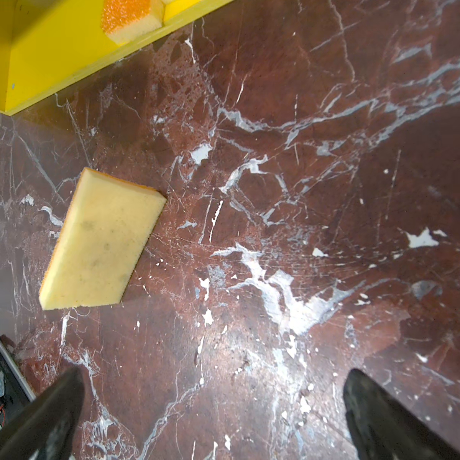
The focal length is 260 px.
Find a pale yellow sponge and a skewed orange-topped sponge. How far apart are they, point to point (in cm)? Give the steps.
Pale yellow sponge: at (116, 208), depth ≈ 21.0 cm
Skewed orange-topped sponge: at (132, 18), depth ≈ 23.3 cm
Gap in the image plane ≈ 16.2 cm
Depth gap = 23.3 - 21.0 = 2.3 cm
Total distance = sqrt(gap in the image plane^2 + depth gap^2) = sqrt(16.2^2 + 2.3^2) = 16.4 cm
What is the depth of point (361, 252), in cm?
14.6
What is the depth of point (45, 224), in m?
0.373
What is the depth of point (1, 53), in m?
0.455
